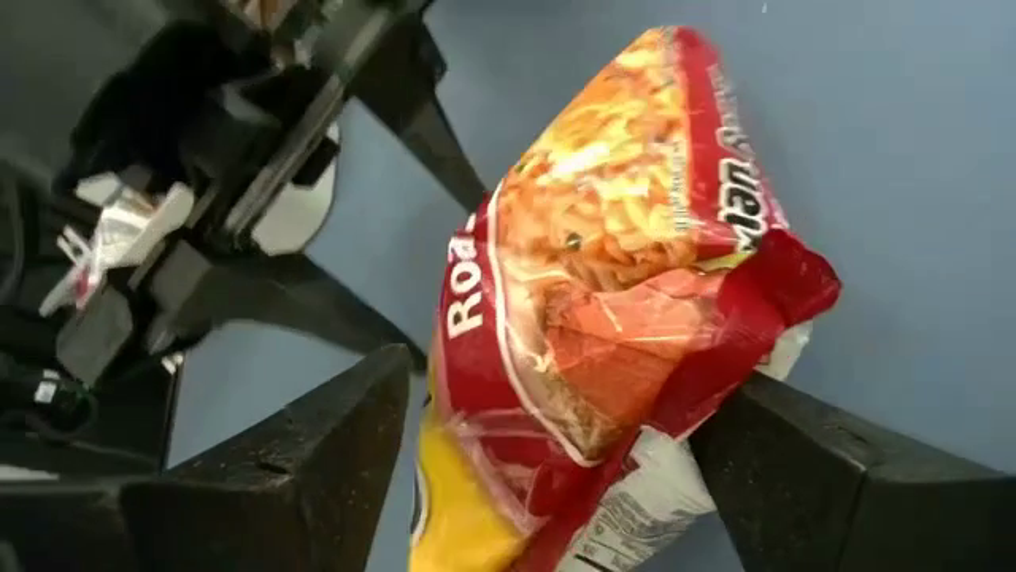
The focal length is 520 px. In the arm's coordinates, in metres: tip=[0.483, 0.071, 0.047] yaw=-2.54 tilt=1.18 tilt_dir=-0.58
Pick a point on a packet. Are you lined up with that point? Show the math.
Packet: at (678, 299)
Where the gripper would land, going straight down: (554, 369)
Gap right in the image ≈ 0.035 m
Gap up in the image ≈ -0.006 m, ignoring height (the point only appears above the landing spot because of the viewpoint)
Image right, in the arm's axes = (cos(yaw), sin(yaw)) = (cos(-2.54), sin(-2.54)) = (-0.824, -0.566)
Image up, in the arm's axes = (-sin(yaw), cos(yaw)) = (0.566, -0.824)
Move = gap right * image right + gap up * image up = 0.035 * (-0.824, -0.566) + (-0.006) * (0.566, -0.824) = (-0.032, -0.015) m
New position = tip + move = (0.483, 0.071) + (-0.032, -0.015) = (0.451, 0.056) m
Length of the move = sqrt((-0.032)^2 + (-0.015)^2) = 0.035 m
Lined up (within 0.02 m)? 0.035 >= 0.02, so no
